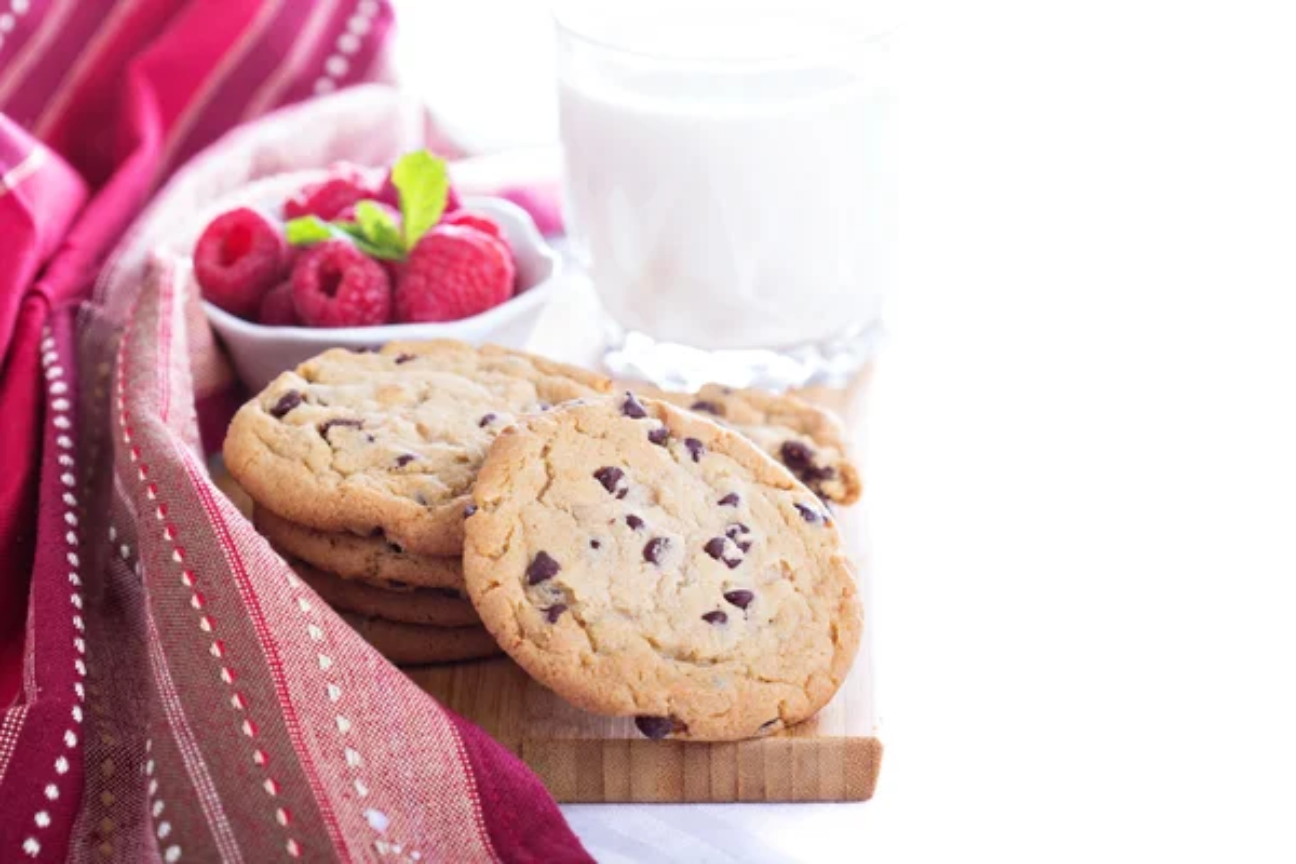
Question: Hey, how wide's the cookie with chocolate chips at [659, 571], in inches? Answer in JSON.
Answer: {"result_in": 3.4}

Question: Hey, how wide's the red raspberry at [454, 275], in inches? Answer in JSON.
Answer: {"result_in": 0.9}

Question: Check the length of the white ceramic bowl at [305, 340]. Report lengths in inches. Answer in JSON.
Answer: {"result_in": 3.5}

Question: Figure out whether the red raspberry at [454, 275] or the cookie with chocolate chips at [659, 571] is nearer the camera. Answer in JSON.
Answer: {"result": "cookie with chocolate chips"}

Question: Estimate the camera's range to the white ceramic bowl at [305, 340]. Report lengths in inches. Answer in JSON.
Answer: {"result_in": 25.0}

